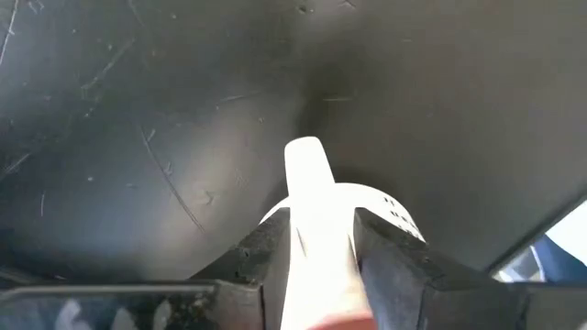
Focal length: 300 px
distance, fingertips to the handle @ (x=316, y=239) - 12 millimeters
